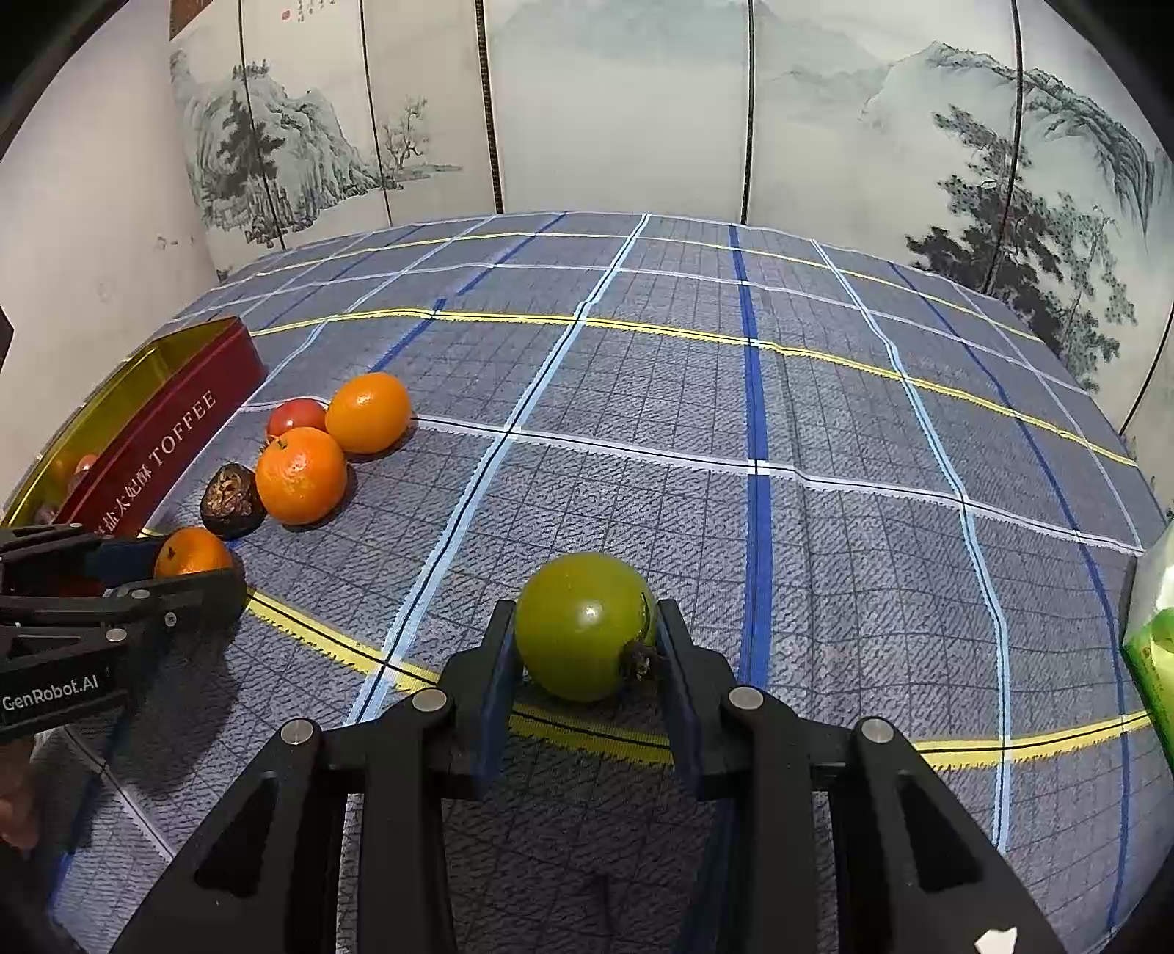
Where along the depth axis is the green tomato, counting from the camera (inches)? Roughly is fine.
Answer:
4 inches.
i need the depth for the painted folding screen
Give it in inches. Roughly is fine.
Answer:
23 inches.
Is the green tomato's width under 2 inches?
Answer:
Yes.
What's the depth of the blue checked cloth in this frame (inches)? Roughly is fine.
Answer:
8 inches.
